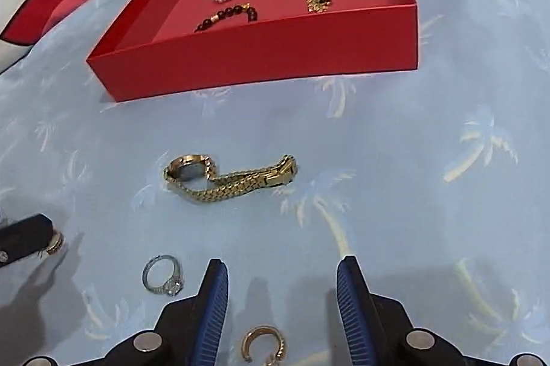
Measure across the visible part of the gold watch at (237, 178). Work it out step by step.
Physical size ≈ 6.9 cm
Edge pixels: (163, 178), (292, 179)
Apparent size = sqrt((292 - 163)^2 + (179 - 178)^2) = 129 px
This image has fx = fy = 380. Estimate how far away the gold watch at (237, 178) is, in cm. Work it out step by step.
Distance from the camera = focal length * physical size / apparent size = 380 * 6.9 / 129 = 20.3 cm
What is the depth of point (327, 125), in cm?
21.2
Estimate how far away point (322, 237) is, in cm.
16.5
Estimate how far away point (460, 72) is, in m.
0.214
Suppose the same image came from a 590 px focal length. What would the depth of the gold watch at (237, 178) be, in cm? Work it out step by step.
Distance from the camera = focal length * physical size / apparent size = 590 * 6.9 / 129 = 31.6 cm
